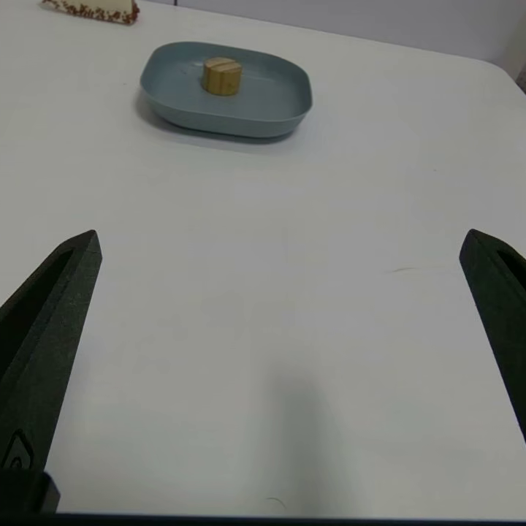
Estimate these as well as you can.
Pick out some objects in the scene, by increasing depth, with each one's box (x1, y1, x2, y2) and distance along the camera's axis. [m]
1. wooden block: [202, 57, 243, 96]; 0.389 m
2. gray plastic tray: [140, 42, 312, 138]; 0.414 m

